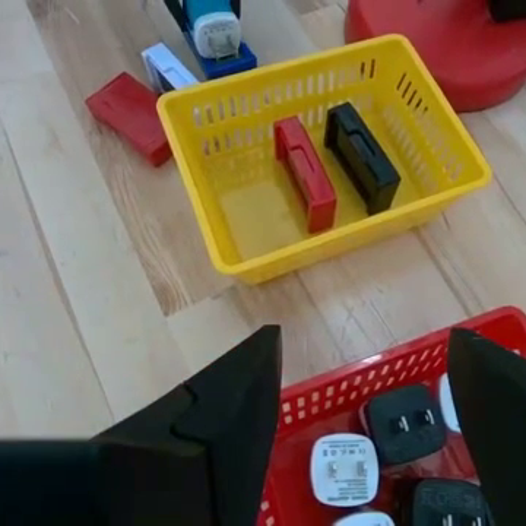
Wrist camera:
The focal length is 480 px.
* **side shift to align with the red block at 304,173:** Left by 2.1 centimeters
* **measured fingertip distance to the black block at 361,152:** 19.0 centimeters
* **measured depth of the red block at 304,173:** 27.0 centimeters
* **wrist frame vert delta from the gripper's centerline to the red block at 304,173:** Up by 1.1 centimeters
